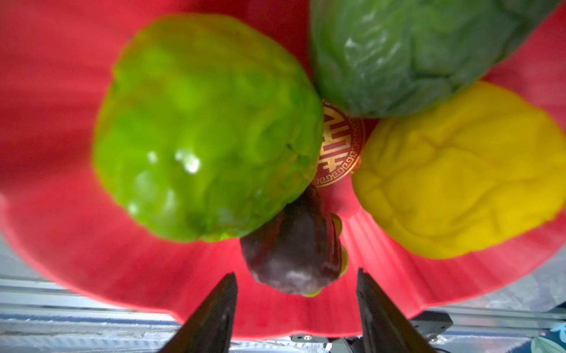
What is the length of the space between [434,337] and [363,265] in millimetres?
216

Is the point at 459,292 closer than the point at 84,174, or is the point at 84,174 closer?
the point at 84,174

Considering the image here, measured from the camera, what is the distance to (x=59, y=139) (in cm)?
7.3

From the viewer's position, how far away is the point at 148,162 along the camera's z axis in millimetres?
40

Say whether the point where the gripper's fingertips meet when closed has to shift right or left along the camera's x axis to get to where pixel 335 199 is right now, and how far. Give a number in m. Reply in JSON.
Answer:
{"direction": "right", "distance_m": 0.029}

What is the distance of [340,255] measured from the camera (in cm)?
10.3

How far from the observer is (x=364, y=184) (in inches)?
3.48

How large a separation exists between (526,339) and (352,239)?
1.298 feet

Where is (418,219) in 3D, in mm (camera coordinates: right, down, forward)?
(45, 17, 72)

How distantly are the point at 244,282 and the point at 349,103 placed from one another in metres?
0.140

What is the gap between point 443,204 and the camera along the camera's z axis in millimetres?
66

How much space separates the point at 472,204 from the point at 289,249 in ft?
0.218

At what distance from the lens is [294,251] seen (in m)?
0.086

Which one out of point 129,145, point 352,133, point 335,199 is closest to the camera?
point 129,145

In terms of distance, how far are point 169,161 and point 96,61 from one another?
0.065 m

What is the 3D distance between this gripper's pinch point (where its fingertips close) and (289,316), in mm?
75

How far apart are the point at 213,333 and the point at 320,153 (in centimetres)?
8.9

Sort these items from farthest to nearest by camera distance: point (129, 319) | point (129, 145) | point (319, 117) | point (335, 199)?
1. point (129, 319)
2. point (335, 199)
3. point (319, 117)
4. point (129, 145)

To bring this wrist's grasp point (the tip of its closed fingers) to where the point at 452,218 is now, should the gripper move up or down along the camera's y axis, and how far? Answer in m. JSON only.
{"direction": "up", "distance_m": 0.035}

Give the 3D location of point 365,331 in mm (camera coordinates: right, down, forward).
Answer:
(29, 62, 82)

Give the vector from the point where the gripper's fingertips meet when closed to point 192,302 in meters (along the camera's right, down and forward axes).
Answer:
(-0.062, 0.025, 0.026)

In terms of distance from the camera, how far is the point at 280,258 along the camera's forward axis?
0.086 metres

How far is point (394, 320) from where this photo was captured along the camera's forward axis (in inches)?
2.56

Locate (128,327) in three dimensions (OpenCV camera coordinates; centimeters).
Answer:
(-18.4, 16.1, 21.8)

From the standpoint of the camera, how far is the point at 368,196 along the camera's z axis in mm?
87

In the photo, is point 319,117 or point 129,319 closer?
point 319,117

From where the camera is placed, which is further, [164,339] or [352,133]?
[164,339]
